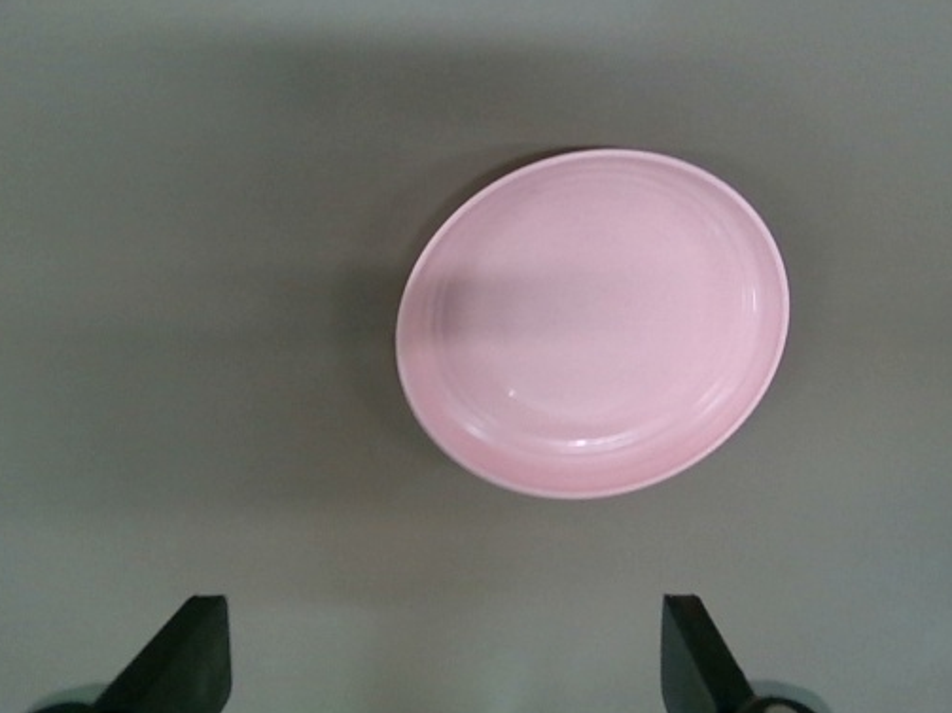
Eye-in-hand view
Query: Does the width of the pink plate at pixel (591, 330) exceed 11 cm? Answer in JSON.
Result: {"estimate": true}
